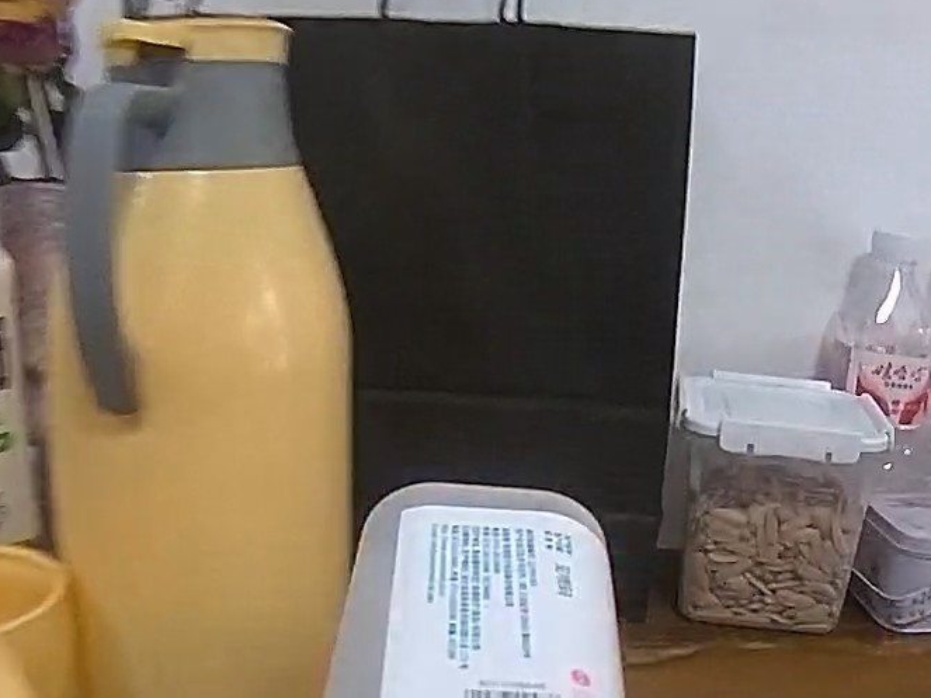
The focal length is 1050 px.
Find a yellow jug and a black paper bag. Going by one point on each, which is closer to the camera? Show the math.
Yellow jug: at (187, 464), depth ~ 41.0 cm
Black paper bag: at (510, 266), depth ~ 53.0 cm
Comparison: 41.0 < 53.0
Closer: yellow jug
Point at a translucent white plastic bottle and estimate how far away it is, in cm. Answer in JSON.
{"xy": [483, 688], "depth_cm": 12.1}
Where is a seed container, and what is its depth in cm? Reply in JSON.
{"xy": [773, 521], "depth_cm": 55.6}
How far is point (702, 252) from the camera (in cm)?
63.5
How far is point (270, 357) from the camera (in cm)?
41.3
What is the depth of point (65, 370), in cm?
40.7
